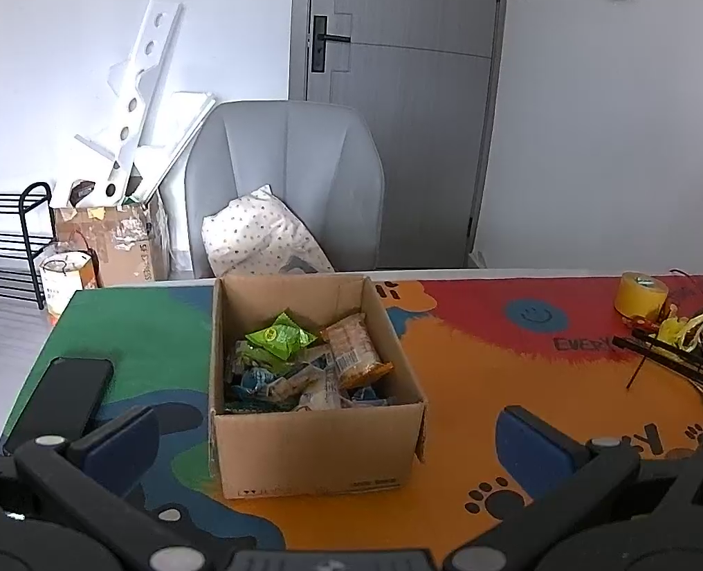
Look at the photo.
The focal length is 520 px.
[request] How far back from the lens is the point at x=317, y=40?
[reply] Around 187.1 centimeters.
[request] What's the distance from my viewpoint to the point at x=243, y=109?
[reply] Around 119.2 centimeters.
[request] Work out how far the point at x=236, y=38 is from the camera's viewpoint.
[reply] Around 181.8 centimeters.
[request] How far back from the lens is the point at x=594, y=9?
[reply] Around 128.3 centimeters.
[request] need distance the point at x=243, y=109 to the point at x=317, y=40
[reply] Around 87.5 centimeters.
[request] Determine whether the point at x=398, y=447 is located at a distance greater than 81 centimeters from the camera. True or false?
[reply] False.
